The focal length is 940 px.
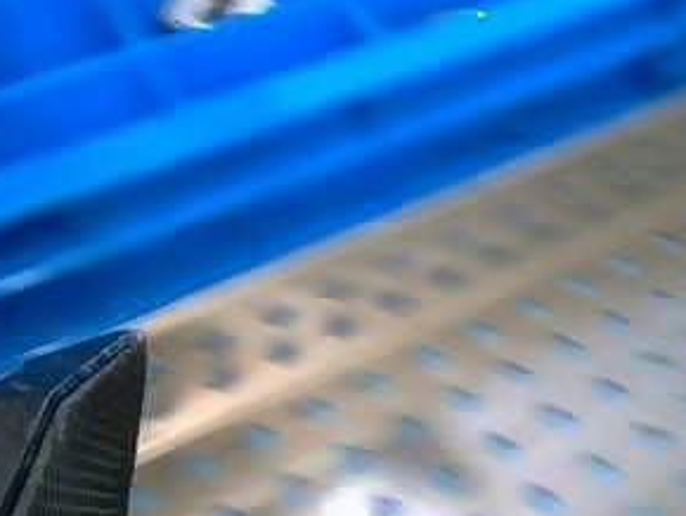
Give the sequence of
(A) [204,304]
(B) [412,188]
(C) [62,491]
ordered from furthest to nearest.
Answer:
1. (B) [412,188]
2. (A) [204,304]
3. (C) [62,491]

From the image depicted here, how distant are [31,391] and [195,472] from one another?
12.2 centimetres

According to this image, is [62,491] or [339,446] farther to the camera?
[339,446]

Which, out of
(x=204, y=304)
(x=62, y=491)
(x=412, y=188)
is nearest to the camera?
(x=62, y=491)

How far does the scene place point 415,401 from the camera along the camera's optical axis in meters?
0.210

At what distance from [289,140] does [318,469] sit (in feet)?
0.229

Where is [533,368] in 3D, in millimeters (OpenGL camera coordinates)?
(44, -25, -215)

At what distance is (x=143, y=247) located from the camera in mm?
191

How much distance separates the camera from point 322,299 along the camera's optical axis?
0.199 meters

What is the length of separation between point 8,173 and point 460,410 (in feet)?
0.353

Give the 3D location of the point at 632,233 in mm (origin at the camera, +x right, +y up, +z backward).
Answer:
(74, 6, -241)

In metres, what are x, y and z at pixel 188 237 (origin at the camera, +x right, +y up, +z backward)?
(-0.033, 0.004, -0.196)

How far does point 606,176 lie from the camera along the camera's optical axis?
22.5 cm

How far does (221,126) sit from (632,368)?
0.108 metres

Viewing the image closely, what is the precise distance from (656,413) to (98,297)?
0.406 feet

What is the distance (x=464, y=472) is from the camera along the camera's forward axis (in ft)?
0.649

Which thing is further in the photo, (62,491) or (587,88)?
(587,88)

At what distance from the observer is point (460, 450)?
0.201m

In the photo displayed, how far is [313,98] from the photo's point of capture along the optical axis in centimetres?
19.3

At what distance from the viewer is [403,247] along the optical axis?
0.202 meters

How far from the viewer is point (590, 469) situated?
0.198 meters

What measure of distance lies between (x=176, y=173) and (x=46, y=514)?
12.1 centimetres
